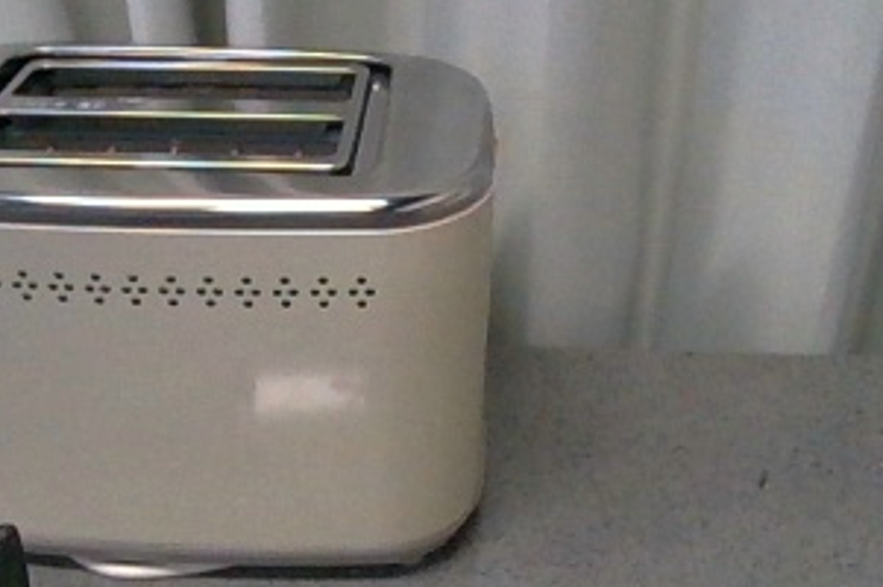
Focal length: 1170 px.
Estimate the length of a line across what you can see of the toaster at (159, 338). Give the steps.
Real span ≈ 22.3 cm
Edge pixels: (159, 48), (159, 570)
Span in the image = 570 - 48 = 522 px
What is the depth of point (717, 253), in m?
0.644
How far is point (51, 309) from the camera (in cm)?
41.8
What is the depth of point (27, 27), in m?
0.574
